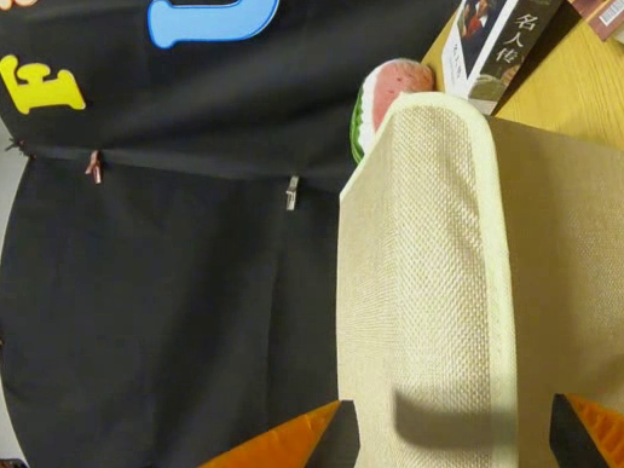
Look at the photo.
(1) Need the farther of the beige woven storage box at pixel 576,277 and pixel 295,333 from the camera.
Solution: Pixel 295,333.
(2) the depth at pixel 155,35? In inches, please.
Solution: 29.7 in.
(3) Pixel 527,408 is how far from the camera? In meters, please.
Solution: 0.144 m.
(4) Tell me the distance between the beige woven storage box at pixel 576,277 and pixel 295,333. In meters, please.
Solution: 0.986 m.
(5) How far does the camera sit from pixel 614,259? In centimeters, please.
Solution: 17.6 cm.
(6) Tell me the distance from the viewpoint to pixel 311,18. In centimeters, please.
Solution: 69.7 cm.
